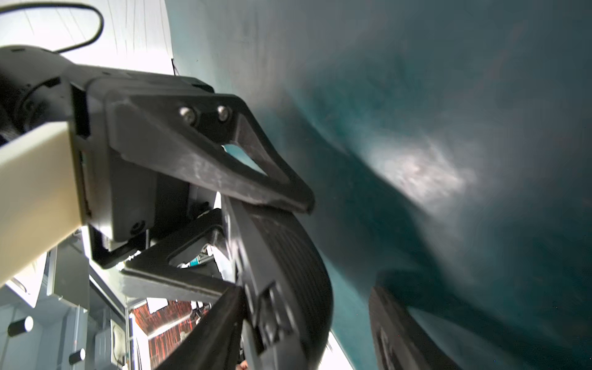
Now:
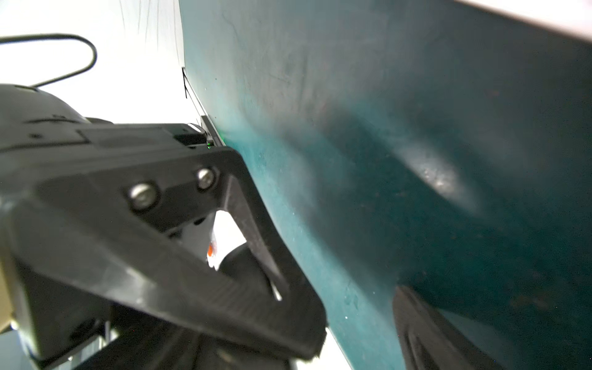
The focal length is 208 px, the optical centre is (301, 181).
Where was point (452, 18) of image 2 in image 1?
out of view
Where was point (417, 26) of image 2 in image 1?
out of view
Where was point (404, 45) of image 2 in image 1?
out of view
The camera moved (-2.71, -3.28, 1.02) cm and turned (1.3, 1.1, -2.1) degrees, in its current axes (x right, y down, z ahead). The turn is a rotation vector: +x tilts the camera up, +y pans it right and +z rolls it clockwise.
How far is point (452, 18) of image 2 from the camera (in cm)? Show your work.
Match in image 1: out of view, so can't triangulate
Estimated depth ≈ 6.5 cm
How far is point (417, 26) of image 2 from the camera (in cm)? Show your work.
Match in image 1: out of view, so can't triangulate
Estimated depth ≈ 7.4 cm
